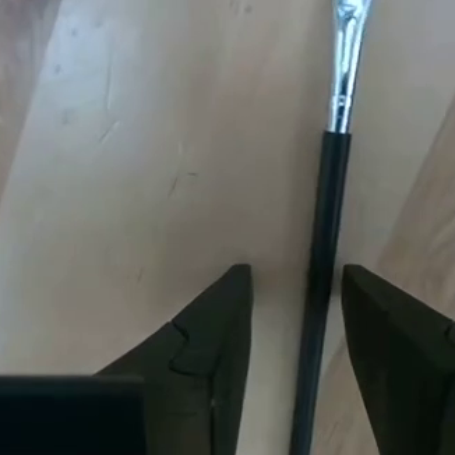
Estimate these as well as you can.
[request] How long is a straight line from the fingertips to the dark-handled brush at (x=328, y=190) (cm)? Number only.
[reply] 2.4
